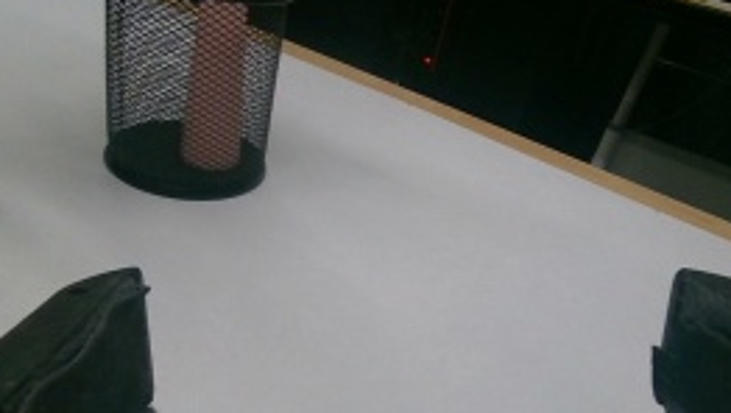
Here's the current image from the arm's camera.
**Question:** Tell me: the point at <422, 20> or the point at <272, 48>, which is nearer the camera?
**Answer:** point at <272, 48>

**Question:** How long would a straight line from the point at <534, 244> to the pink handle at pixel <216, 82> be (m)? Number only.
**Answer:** 0.185

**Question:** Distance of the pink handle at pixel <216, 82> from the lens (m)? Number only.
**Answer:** 0.275

